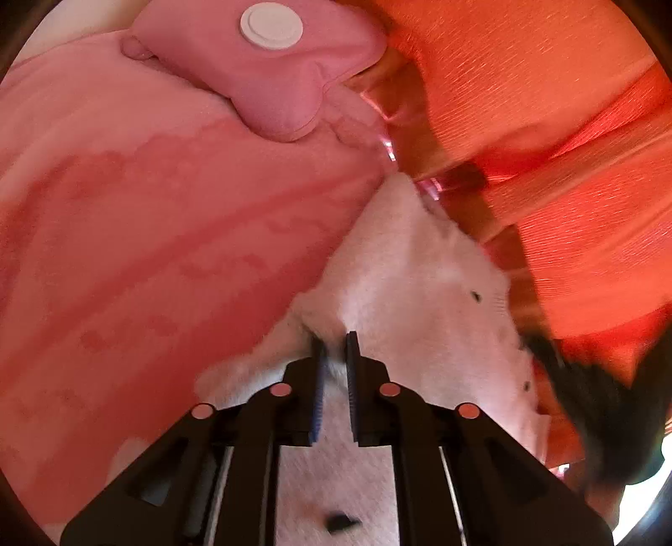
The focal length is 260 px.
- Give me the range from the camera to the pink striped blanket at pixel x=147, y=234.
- About 10.7 centimetres.
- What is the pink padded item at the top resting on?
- It is resting on the pink blanket.
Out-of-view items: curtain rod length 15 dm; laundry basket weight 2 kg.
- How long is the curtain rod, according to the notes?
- The curtain rod is 15 dm long.
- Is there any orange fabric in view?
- Yes, there is.
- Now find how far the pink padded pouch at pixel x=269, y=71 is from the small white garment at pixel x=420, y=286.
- It comes to 18.3 centimetres.
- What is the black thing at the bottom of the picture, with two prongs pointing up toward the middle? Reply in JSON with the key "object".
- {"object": "robot gripper"}
